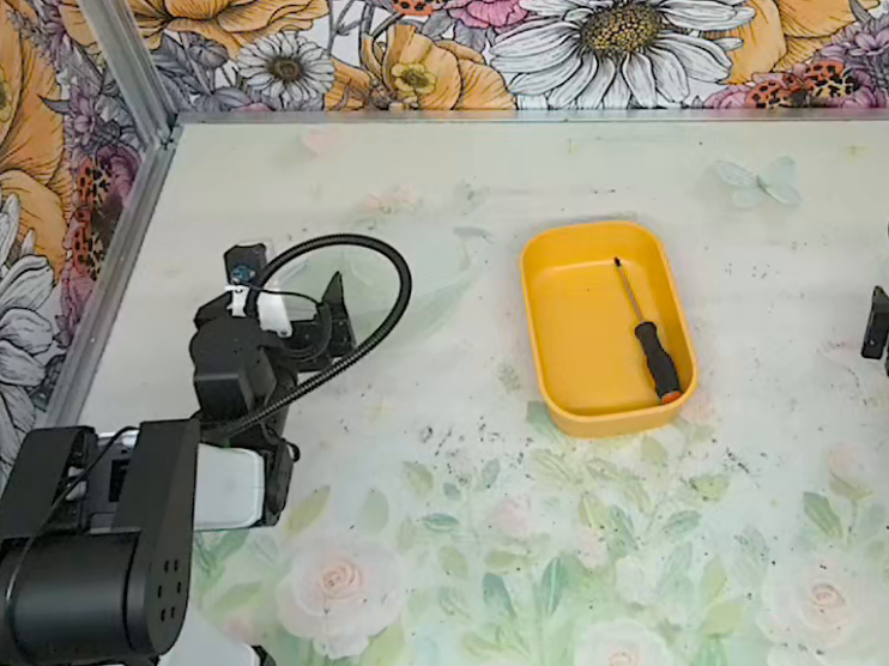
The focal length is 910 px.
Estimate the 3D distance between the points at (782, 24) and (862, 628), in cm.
70.2
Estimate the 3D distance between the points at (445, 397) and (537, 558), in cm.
19.9
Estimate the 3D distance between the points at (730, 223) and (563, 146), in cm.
24.7
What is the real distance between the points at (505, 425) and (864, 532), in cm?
37.0
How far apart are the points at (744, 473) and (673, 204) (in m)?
0.361
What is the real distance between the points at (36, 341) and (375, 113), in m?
0.507
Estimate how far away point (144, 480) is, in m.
0.496
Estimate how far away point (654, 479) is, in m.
0.915
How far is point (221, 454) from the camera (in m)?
0.634
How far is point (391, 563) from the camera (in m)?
0.863
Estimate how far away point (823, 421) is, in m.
0.966
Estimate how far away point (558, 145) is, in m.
1.228
